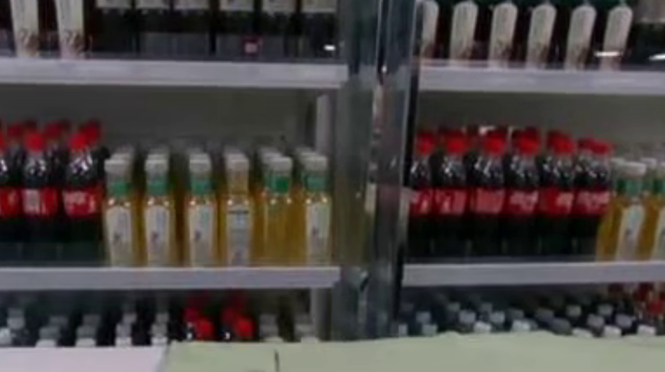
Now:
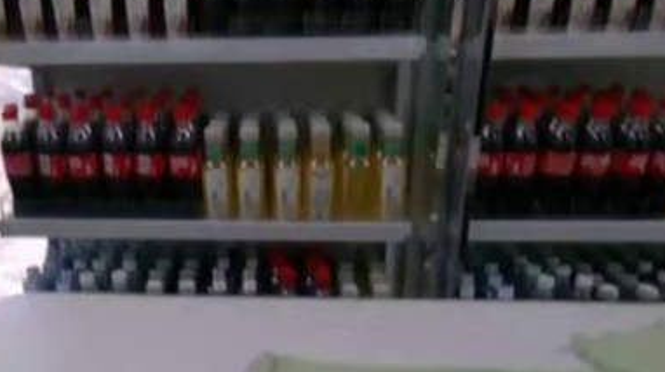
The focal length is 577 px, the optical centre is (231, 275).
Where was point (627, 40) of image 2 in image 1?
[546, 77]
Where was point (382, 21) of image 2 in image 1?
[300, 48]
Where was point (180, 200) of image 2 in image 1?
[75, 244]
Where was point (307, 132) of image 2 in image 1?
[222, 166]
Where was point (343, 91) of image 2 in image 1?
[259, 125]
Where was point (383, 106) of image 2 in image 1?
[303, 143]
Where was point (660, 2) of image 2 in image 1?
[573, 41]
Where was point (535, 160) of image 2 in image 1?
[465, 198]
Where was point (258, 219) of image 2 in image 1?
[168, 265]
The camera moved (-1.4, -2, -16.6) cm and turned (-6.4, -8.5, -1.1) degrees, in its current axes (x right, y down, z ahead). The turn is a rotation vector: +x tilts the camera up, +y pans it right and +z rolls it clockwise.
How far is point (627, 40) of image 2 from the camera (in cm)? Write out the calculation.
In image 1: (546, 77)
Lens distortion: small
Without the rotation = (546, 77) rotated by (6.4, 8.5, 1.1) degrees = (693, -16)
Parallax in x = 693 − 627 = 66 px
Pixels from centre = 693 − 231 = 462 px
Depth = (focal length × move right − pixels from centre × move ahead) / parallax = (577 × (-1.4) − 462 × (-16.6)) / 66 = (-807.8 − (-7669.2)) / 66 = 6861.4 / 66 = 104.0 cm
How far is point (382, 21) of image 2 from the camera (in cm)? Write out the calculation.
In image 1: (300, 48)
Lens distortion: small
Without the rotation = (300, 48) rotated by (6.4, 8.5, 1.1) degrees = (401, -37)
Parallax in y = -37 − 21 = -58 px
Pixels from centre = -37 − 275 = -312 px
Depth = (focal length × move down − pixels from centre × move ahead) / parallax = (577 × (-2) − (-312) × (-16.6)) / (-58) = (-1154 − 5179.2) / (-58) = -6333.2 / (-58) = 109.2 cm
